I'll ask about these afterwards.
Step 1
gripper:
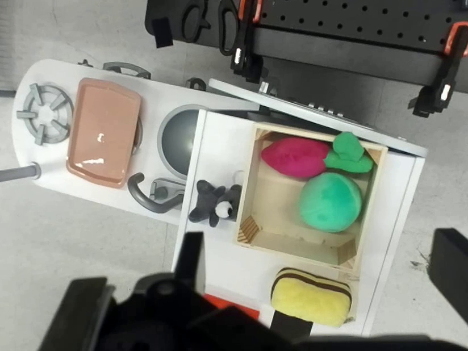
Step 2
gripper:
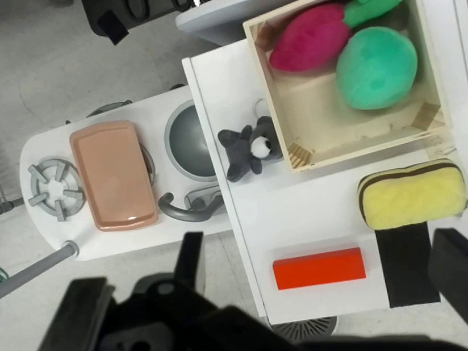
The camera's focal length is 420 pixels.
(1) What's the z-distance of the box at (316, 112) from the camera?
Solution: 0.401 m, roughly.
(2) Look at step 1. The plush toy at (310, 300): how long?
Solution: About 0.090 m, I think.
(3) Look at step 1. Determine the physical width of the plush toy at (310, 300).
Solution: Just about 0.054 m.
